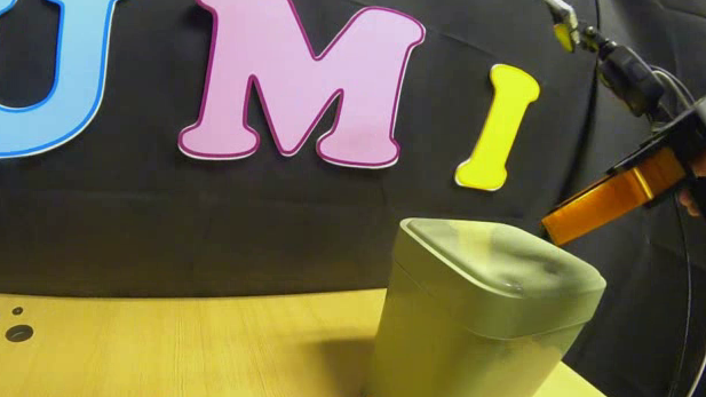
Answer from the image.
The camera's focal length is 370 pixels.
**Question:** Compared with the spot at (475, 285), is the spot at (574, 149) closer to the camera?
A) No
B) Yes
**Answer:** A)

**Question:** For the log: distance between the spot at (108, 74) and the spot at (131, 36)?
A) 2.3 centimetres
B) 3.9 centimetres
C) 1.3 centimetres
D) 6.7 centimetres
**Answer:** D)

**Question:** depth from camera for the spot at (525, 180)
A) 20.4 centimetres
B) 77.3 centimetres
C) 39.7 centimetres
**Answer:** B)

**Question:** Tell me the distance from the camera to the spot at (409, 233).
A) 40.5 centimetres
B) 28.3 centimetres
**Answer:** A)

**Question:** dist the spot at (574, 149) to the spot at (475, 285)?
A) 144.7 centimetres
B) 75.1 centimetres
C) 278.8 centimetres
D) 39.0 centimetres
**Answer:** B)

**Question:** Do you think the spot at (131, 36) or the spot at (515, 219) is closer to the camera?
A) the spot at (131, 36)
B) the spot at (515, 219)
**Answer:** A)

